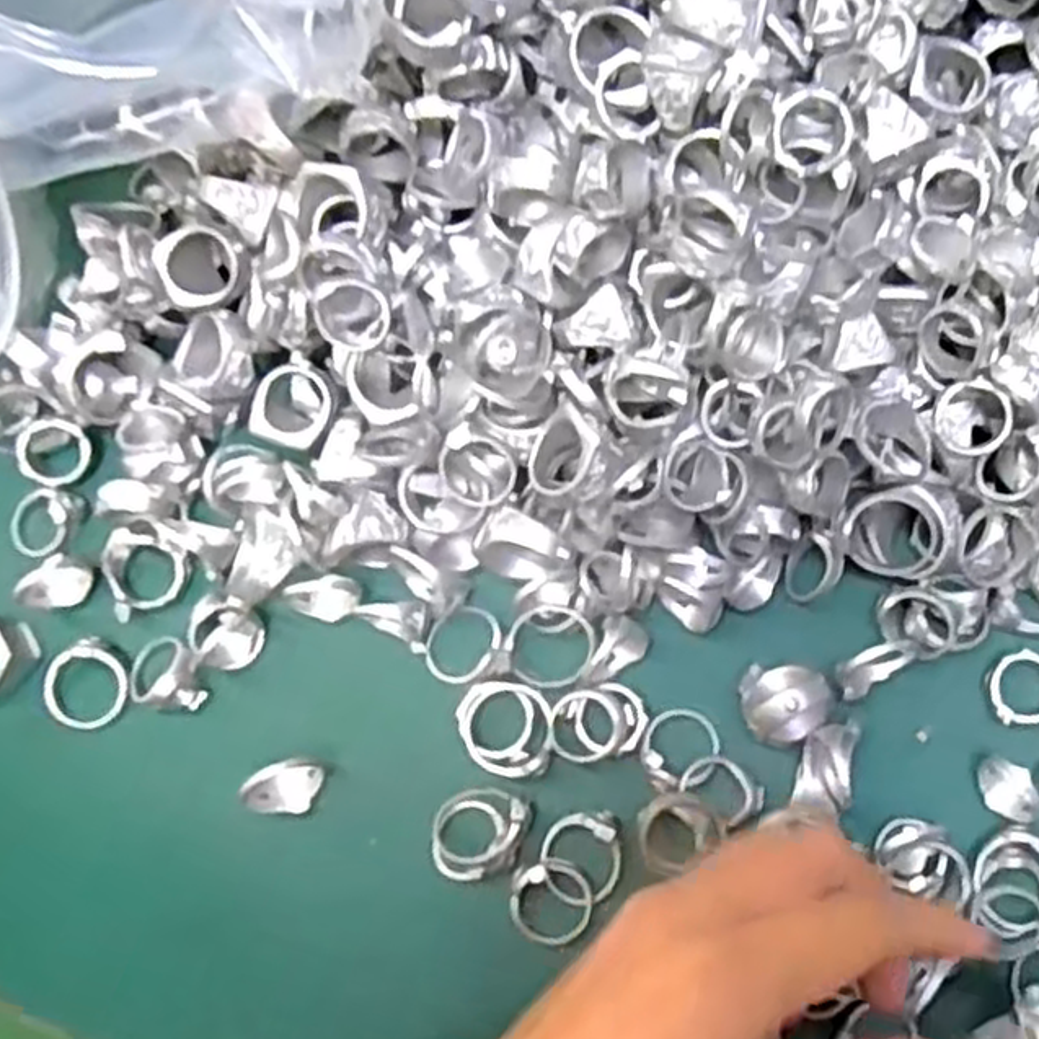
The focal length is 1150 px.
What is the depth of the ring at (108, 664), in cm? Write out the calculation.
Opposite edges: (86, 638), (86, 731)
Actual span ≈ 2.8 cm
Span in pixels = 731 − 638 = 93 px
Depth = focal length × actual span ÷ span in pixels = 1150 × 2.8 ÷ 93 = 34.6 cm
